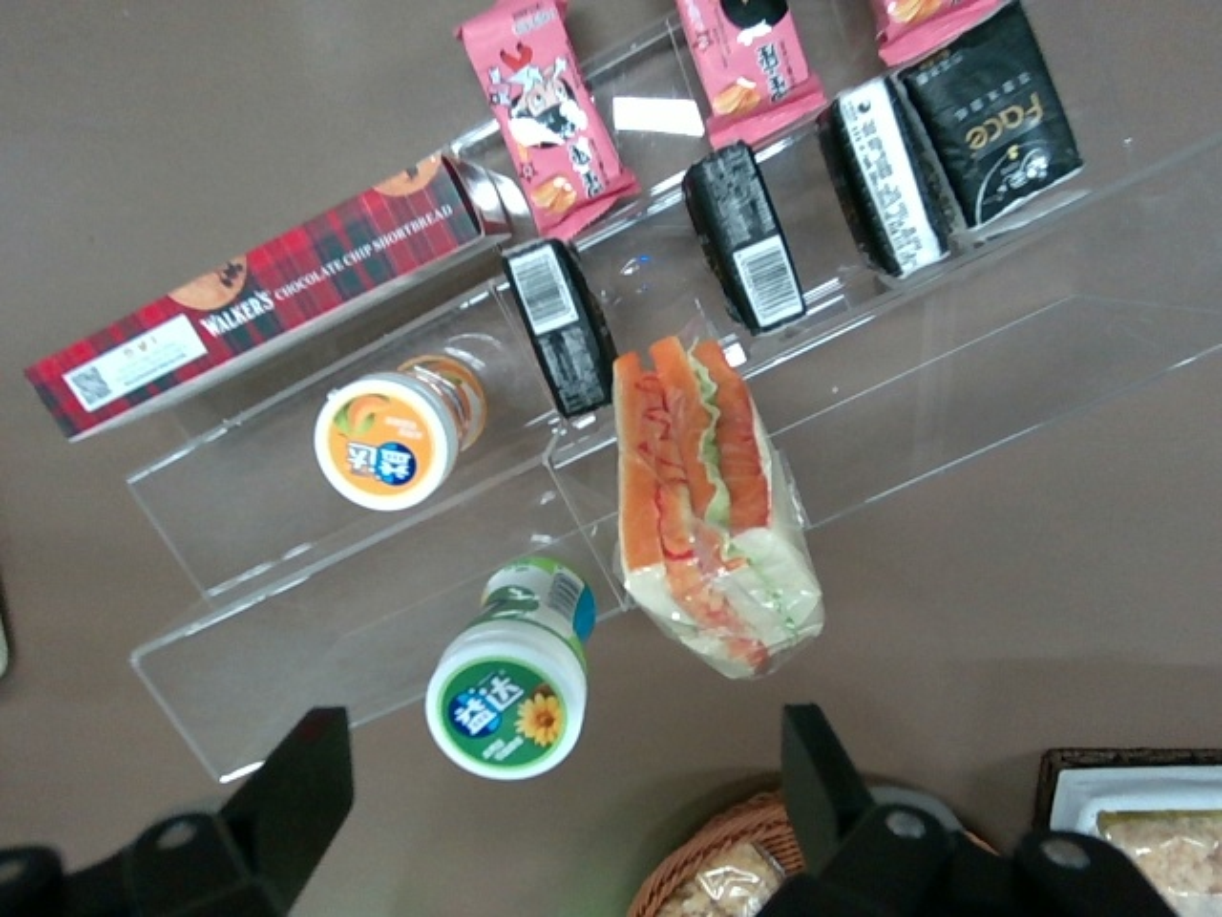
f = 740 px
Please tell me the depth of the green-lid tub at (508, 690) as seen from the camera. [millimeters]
Its depth is about 251 millimeters.
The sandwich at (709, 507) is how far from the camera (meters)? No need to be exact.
About 0.22 meters from the camera.
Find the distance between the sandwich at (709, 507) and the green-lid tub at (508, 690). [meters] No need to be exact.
Around 0.10 meters.
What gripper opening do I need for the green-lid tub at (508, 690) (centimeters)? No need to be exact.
Somewhere near 5 centimeters.
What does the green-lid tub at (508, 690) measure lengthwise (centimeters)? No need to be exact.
It measures roughly 9 centimeters.
